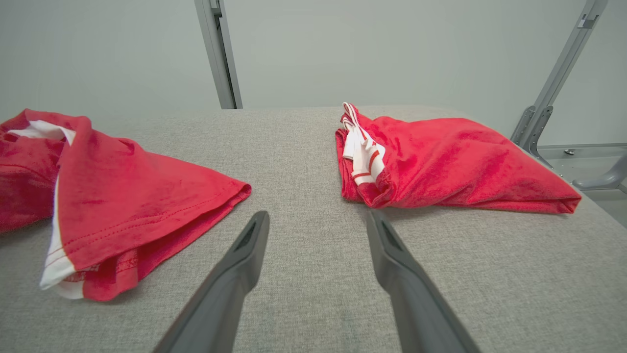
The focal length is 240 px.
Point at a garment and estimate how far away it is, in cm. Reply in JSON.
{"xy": [113, 201], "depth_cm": 16.1}
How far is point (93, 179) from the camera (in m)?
0.16
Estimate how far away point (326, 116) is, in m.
0.38
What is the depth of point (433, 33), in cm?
65.0
